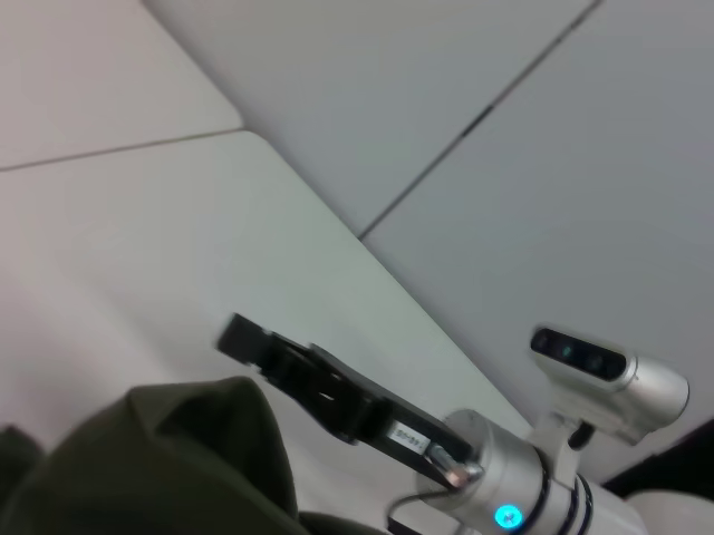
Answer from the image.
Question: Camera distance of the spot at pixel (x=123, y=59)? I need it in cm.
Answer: 68.3 centimeters

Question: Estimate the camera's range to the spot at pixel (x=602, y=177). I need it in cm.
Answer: 64.0 centimeters

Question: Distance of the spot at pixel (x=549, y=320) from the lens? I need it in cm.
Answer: 70.4 centimeters

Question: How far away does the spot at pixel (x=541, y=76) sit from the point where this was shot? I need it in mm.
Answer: 634 millimeters

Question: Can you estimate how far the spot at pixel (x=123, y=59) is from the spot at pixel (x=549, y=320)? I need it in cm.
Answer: 50.5 centimeters

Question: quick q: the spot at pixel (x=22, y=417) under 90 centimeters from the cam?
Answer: yes

